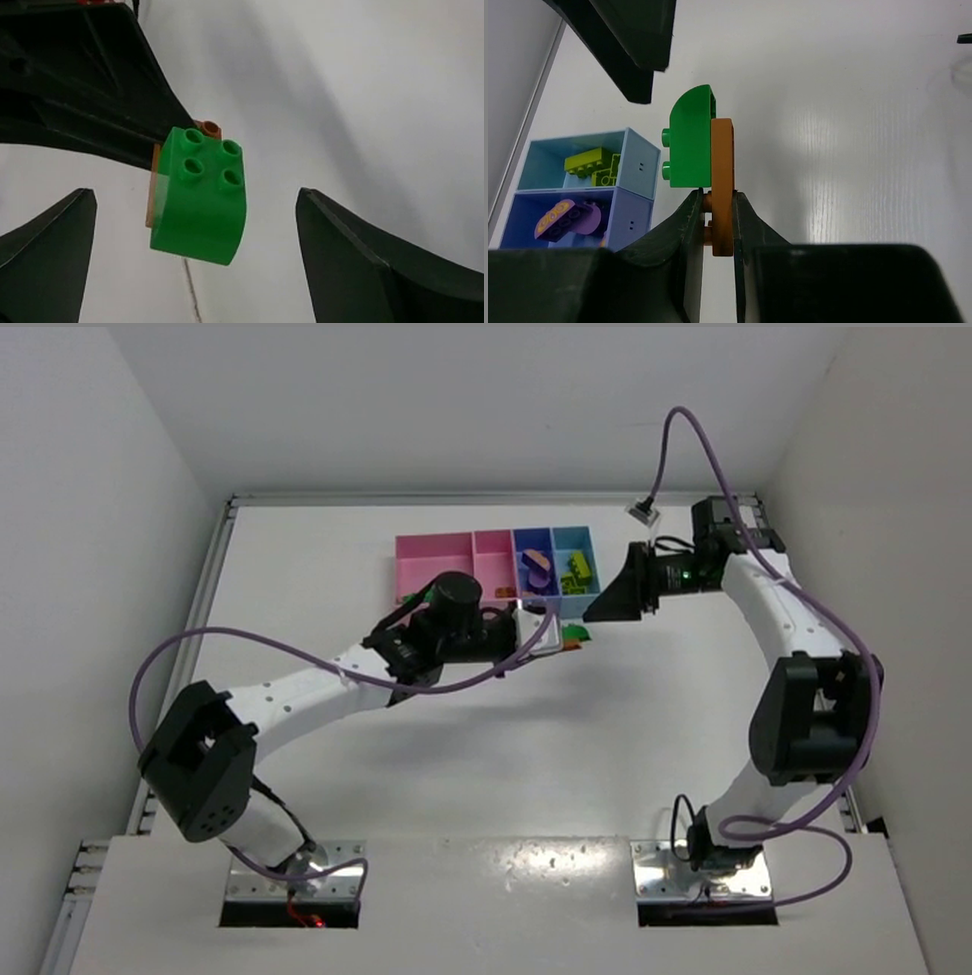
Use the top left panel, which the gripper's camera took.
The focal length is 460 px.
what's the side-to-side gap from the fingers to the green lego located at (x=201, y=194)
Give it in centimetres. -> 0.2 to the right
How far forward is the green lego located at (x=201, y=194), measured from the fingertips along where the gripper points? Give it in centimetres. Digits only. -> 1.2
